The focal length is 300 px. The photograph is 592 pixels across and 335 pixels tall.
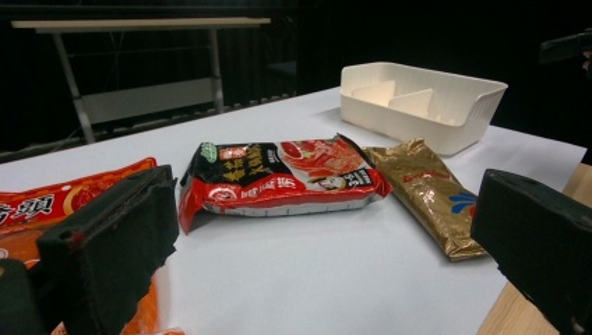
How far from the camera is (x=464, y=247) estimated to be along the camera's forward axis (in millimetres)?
253

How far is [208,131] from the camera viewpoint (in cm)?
50.5

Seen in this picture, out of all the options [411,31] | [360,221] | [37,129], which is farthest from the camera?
[37,129]

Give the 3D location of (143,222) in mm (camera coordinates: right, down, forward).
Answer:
(-35, 12, 68)

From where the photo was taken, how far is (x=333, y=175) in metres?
0.327

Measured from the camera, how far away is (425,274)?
24.7 cm

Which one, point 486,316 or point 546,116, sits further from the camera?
point 546,116

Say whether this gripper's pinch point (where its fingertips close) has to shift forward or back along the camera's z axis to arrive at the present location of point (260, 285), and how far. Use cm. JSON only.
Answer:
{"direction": "forward", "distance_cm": 12.0}

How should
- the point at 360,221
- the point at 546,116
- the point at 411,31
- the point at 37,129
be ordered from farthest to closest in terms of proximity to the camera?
1. the point at 37,129
2. the point at 411,31
3. the point at 546,116
4. the point at 360,221

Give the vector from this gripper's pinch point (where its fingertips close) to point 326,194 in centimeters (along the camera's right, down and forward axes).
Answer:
(1.9, 1.8, 18.2)

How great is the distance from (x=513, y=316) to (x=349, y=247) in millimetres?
127

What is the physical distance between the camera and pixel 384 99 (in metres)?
0.575

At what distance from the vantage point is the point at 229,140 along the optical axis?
0.477m

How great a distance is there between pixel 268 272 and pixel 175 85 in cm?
177.7

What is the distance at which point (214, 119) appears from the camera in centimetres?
55.5

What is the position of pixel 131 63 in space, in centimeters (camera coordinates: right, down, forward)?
(-96.0, -61.1, 175.8)

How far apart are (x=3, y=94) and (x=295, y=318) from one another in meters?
2.177

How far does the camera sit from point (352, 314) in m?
0.213

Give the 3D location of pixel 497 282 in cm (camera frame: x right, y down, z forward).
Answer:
(16.2, 9.2, 24.2)

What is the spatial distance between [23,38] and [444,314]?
222.0cm

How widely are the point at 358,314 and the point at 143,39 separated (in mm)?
1982

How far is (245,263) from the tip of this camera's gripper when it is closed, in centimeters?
16.5

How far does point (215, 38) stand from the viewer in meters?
1.772

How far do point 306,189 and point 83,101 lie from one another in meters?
1.623

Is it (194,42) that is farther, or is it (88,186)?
(194,42)

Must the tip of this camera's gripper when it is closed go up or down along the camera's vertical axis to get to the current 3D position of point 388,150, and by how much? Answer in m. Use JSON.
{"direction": "up", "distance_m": 0.031}

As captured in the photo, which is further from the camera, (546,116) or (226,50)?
(226,50)
